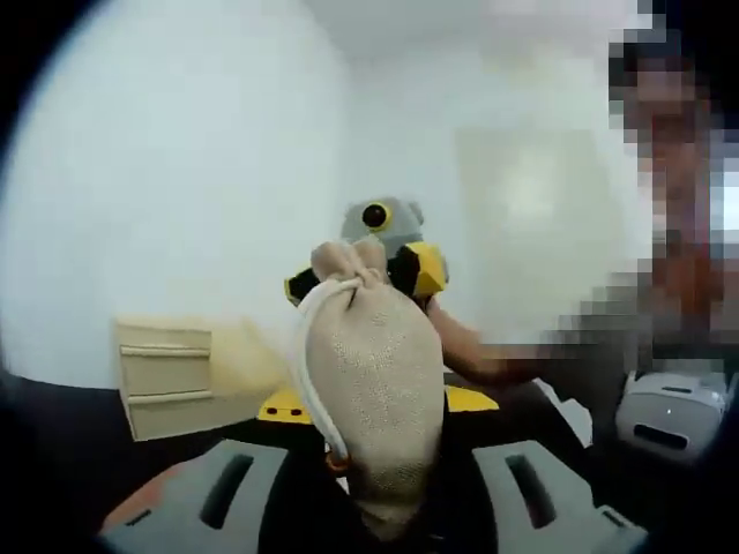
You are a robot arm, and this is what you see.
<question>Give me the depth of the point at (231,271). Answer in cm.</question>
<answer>53 cm.</answer>
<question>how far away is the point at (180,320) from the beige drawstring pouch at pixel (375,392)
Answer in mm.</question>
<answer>513 mm.</answer>
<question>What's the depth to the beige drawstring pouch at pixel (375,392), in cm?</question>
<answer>7 cm.</answer>
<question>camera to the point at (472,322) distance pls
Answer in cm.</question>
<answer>69 cm.</answer>
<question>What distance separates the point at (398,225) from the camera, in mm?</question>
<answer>219 mm.</answer>
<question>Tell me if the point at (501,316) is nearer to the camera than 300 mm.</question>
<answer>No.</answer>
